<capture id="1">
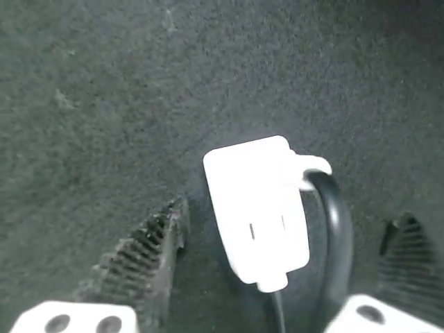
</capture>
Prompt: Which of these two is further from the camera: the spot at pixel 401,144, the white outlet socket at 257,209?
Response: the spot at pixel 401,144

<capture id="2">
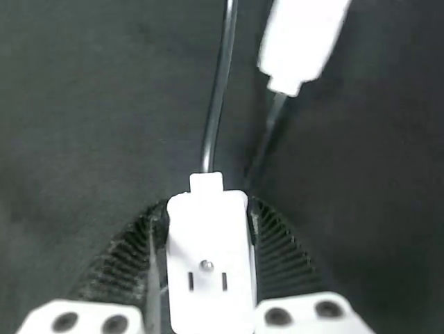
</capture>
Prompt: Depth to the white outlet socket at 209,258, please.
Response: 12.2cm

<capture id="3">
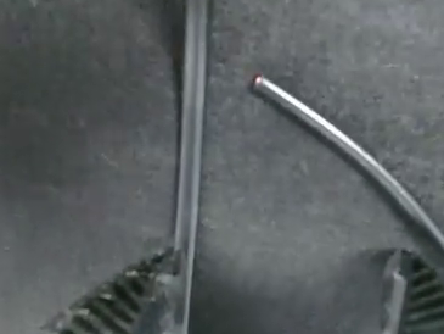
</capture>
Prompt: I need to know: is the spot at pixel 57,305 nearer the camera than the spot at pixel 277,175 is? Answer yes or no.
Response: no

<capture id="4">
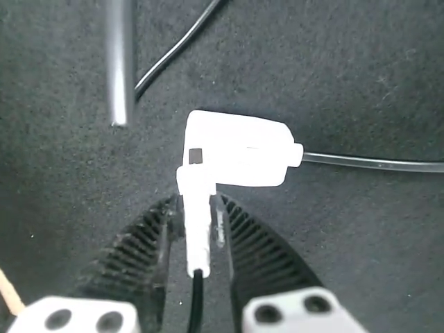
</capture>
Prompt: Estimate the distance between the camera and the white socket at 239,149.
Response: 13.9cm

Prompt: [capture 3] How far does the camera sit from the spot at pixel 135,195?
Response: 12.1cm

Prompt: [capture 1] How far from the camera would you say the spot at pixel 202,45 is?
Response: 13.9cm

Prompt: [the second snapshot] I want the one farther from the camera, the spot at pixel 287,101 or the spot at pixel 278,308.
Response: the spot at pixel 287,101

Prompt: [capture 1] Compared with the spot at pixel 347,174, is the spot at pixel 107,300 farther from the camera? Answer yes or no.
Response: no

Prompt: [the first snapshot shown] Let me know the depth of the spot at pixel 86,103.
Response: 12.8cm

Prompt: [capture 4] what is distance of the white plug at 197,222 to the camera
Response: 12.3cm

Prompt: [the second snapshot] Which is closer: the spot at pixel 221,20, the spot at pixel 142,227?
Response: the spot at pixel 142,227

